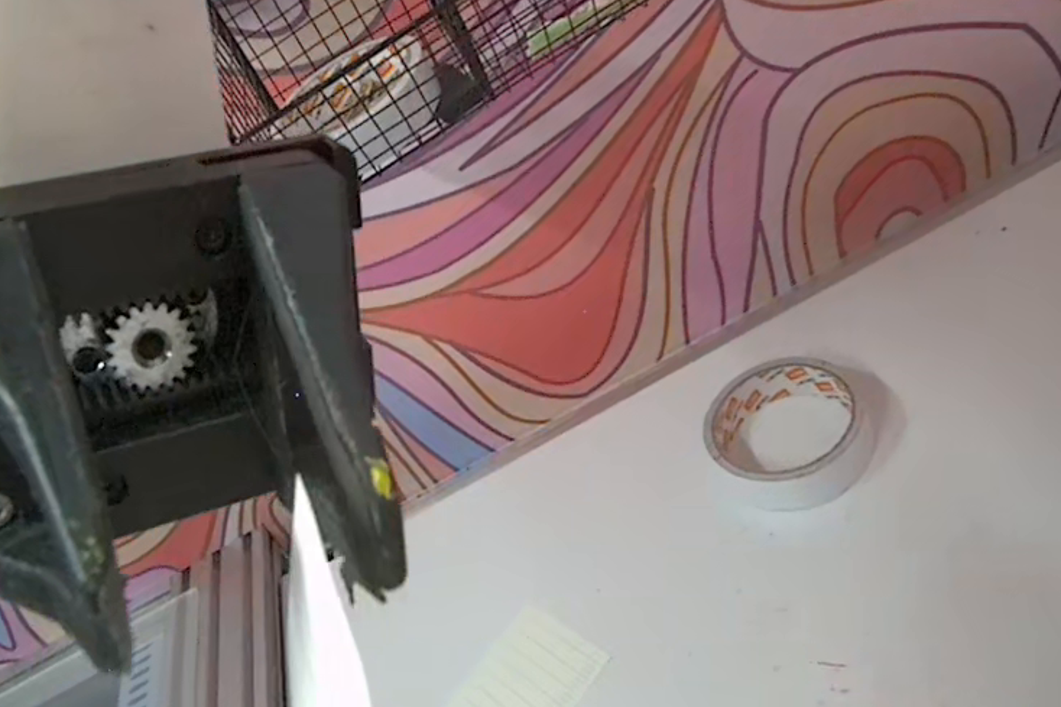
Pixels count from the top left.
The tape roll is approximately 89 millimeters in width.
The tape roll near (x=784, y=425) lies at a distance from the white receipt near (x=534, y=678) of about 209 millimeters.
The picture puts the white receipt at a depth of 563 millimeters.
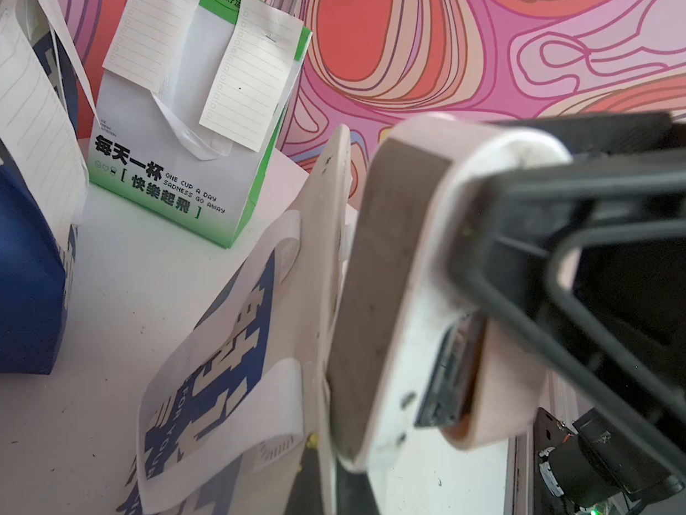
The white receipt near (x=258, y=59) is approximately 72 millimeters in width.
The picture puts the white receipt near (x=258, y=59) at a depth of 412 millimeters.
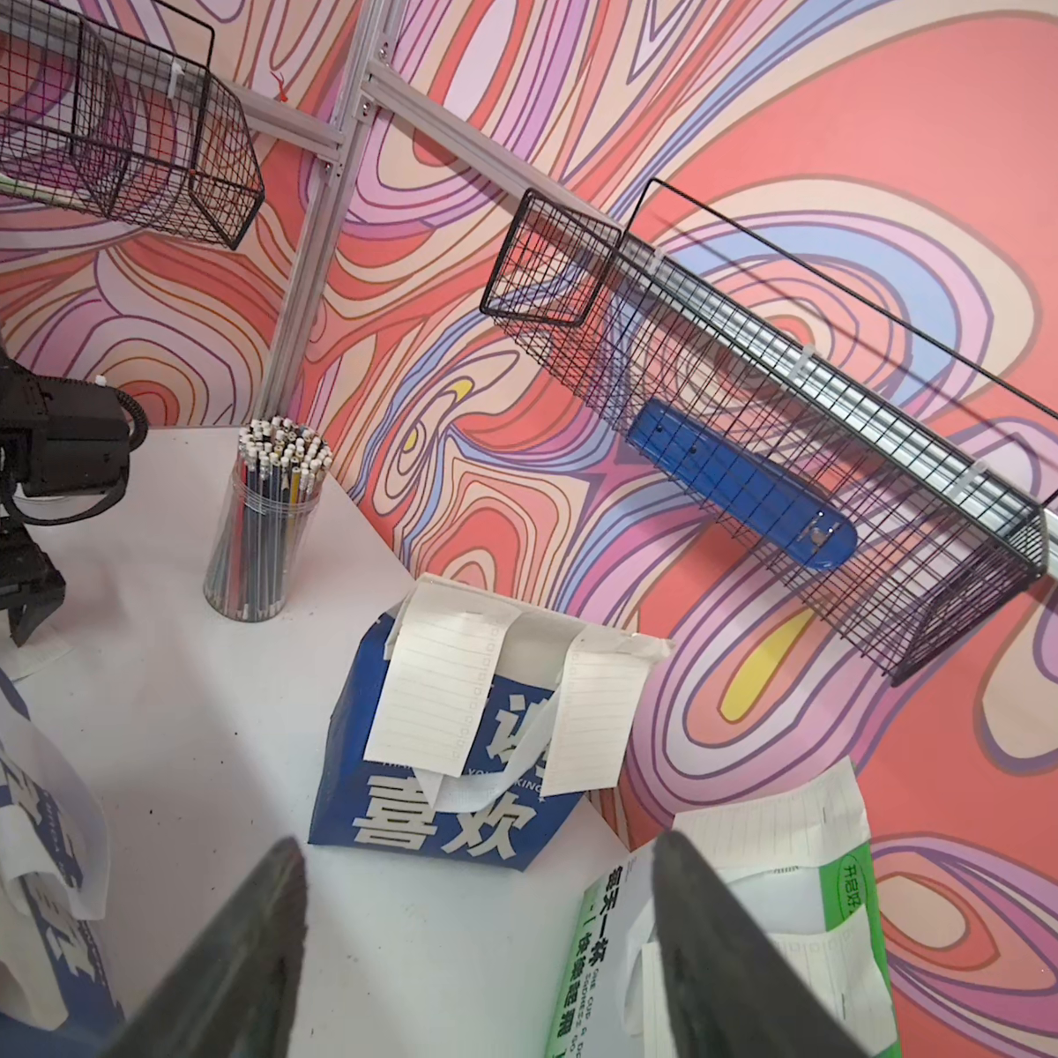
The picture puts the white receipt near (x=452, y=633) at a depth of 388 millimeters.
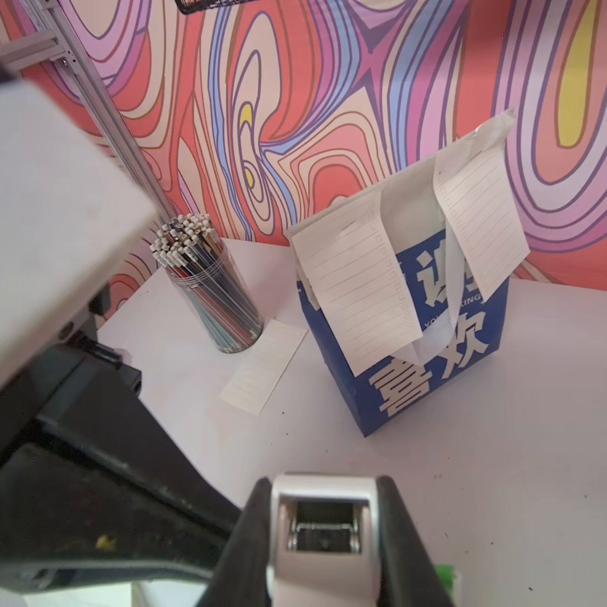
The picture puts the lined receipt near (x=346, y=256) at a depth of 258 millimeters.
